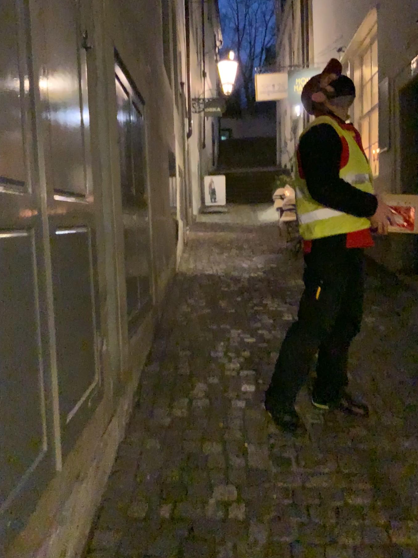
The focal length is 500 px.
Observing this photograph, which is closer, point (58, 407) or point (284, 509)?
point (58, 407)

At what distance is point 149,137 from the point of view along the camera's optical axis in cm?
389

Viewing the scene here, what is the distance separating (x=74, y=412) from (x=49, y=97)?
979 mm

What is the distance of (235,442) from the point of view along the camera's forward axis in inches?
90.9

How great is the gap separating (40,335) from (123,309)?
3.94ft

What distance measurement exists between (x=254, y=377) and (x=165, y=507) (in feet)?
4.25

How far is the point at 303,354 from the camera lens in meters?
2.49

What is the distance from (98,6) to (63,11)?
68 centimetres

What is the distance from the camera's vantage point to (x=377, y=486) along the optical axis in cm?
200

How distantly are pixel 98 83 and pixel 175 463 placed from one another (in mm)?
1691

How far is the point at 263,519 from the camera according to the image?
1802 mm

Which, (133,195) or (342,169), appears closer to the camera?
(342,169)

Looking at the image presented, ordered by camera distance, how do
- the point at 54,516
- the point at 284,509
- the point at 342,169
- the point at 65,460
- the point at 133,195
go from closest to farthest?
1. the point at 54,516
2. the point at 65,460
3. the point at 284,509
4. the point at 342,169
5. the point at 133,195

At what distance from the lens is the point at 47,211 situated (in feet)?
4.59

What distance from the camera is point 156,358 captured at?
3.32 metres

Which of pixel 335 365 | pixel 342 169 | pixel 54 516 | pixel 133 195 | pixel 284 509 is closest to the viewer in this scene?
pixel 54 516

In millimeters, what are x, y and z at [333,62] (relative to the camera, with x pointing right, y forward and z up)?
(623, 2472, 1083)

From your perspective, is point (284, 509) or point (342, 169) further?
point (342, 169)

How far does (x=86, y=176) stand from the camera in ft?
5.94

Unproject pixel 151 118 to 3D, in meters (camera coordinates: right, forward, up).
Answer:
(-0.46, 3.99, 1.30)

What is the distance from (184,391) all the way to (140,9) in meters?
2.98

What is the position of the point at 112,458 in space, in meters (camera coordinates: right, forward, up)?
(-0.40, 2.08, -0.75)

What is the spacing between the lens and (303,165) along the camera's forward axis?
223 cm
